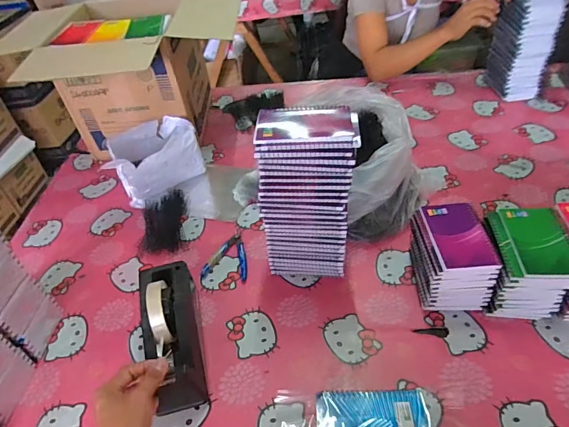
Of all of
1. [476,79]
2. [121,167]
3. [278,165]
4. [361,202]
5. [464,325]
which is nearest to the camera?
[278,165]

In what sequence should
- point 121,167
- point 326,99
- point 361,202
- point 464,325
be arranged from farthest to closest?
point 326,99 > point 121,167 > point 361,202 > point 464,325

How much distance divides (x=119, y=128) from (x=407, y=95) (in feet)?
2.617

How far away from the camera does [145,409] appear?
446 mm

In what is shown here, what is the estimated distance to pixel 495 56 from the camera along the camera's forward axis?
1.094 m

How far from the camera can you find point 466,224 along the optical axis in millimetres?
631

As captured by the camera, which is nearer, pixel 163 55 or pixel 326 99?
pixel 163 55

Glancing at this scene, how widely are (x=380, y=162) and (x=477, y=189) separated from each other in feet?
0.974

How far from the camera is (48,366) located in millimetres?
645

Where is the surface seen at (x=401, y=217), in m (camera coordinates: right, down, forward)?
(0.226, 0.008, 0.777)

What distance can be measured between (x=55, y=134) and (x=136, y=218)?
1.939 metres

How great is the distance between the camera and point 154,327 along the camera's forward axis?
552 millimetres

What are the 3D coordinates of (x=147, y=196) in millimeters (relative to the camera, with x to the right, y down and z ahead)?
(-310, -38, 904)

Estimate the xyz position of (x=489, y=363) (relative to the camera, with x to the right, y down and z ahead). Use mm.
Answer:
(299, 219, 584)

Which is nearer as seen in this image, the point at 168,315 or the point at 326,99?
the point at 168,315

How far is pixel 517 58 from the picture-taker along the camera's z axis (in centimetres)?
101.2

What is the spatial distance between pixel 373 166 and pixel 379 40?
2.267 ft

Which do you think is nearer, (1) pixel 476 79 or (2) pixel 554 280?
(2) pixel 554 280

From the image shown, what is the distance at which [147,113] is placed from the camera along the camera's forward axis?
973mm

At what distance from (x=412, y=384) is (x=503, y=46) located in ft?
2.999

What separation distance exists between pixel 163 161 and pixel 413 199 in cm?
53.1

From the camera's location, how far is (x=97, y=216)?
0.908 meters

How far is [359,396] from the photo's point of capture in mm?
506
